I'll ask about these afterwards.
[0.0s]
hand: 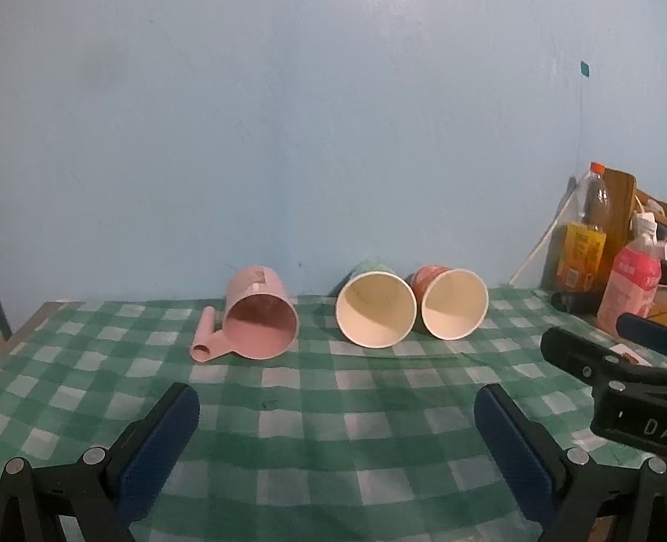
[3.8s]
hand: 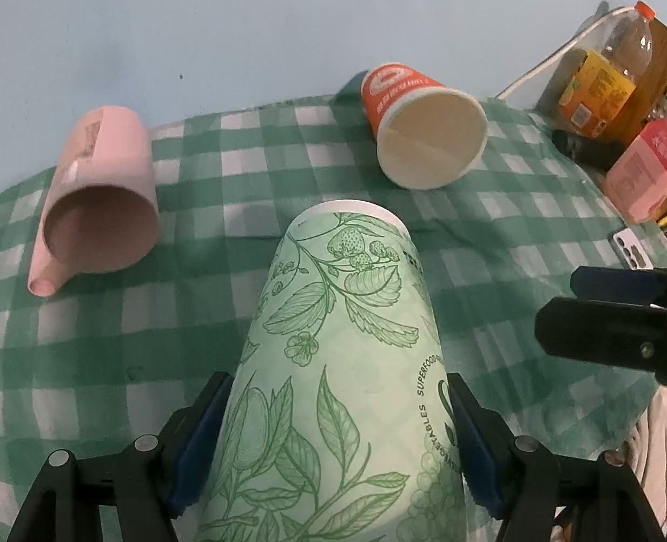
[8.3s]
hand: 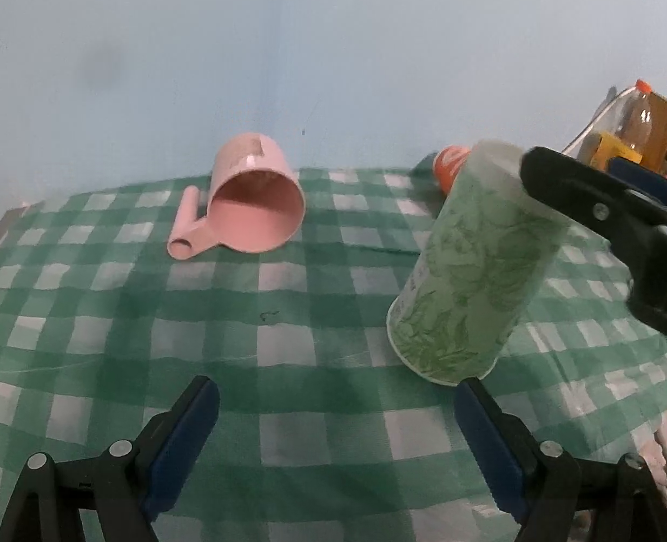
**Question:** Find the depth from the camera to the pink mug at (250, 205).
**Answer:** It's 29.9 cm away.

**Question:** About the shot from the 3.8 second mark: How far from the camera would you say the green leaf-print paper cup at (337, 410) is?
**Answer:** 6.9 cm, roughly.

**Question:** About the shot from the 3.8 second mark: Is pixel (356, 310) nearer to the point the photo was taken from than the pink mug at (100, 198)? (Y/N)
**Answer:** Y.

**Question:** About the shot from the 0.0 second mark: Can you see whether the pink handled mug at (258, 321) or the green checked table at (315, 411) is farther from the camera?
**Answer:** The pink handled mug is further.

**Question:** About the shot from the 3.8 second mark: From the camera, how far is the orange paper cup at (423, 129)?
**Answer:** It's about 27.0 cm away.

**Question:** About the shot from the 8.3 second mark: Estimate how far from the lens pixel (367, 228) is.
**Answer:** 31.1 cm or so.

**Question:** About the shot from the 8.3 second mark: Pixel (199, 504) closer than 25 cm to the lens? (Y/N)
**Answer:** Y.

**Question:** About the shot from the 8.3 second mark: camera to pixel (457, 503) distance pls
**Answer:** 13.6 cm from the camera.

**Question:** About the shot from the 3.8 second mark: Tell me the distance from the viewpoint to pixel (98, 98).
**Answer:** About 20.2 cm.

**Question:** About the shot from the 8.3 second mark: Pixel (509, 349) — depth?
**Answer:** That's 22.1 cm.

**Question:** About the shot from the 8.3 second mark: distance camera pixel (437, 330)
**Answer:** That's 17.7 cm.

